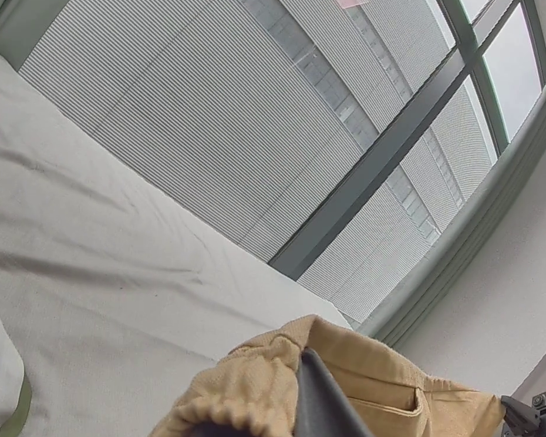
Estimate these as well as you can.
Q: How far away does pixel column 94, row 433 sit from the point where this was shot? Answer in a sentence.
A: The depth is 22 cm.
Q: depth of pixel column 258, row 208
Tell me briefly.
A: Close to 133 cm.
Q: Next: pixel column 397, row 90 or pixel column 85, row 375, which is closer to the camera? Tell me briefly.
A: Pixel column 85, row 375.
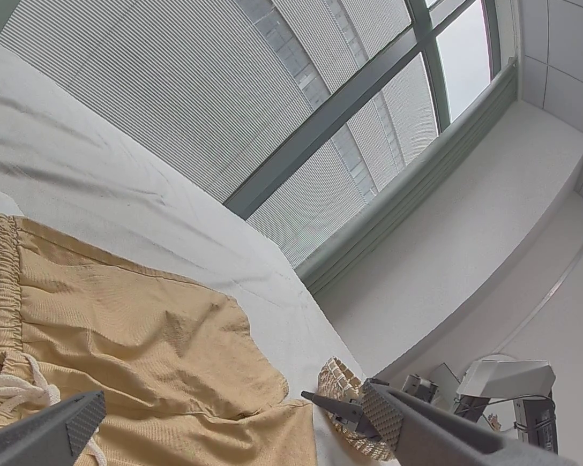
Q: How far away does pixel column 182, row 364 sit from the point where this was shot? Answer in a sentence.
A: The depth is 30 cm.
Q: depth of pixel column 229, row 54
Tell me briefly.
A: Close to 107 cm.
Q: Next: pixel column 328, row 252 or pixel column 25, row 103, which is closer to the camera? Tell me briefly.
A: Pixel column 25, row 103.
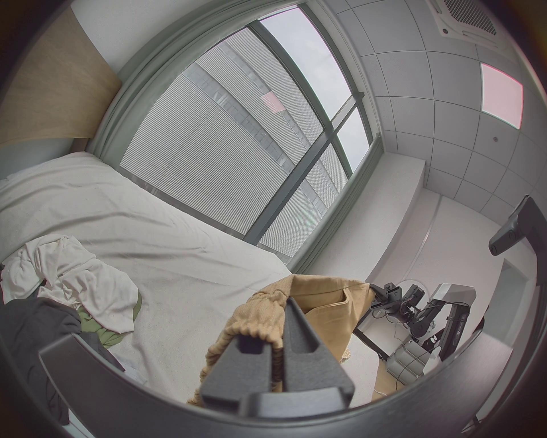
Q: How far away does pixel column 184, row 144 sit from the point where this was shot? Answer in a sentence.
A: The depth is 92 cm.
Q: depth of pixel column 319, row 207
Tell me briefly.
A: Close to 189 cm.
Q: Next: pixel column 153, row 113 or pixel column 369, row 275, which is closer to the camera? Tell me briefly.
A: Pixel column 153, row 113.
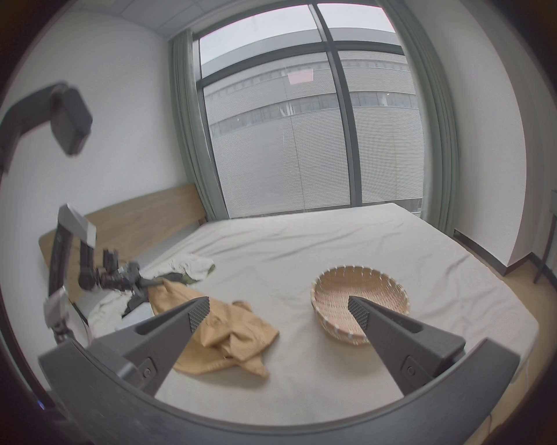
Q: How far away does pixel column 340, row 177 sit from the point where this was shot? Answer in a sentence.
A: The depth is 135 cm.
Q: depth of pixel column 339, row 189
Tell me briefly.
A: Close to 139 cm.
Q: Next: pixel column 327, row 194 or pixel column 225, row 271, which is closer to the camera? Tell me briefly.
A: Pixel column 225, row 271.
